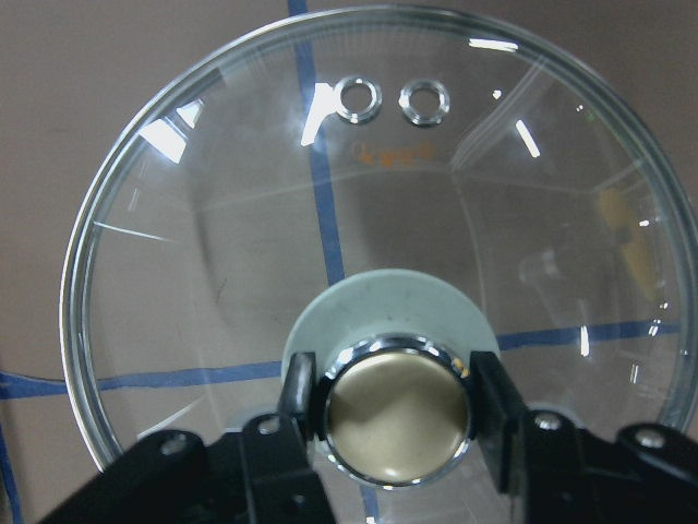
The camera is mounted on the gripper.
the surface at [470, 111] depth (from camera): 26cm
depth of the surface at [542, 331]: 30cm
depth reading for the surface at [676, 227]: 19cm
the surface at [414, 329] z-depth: 14cm
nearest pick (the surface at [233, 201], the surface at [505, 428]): The surface at [505, 428]
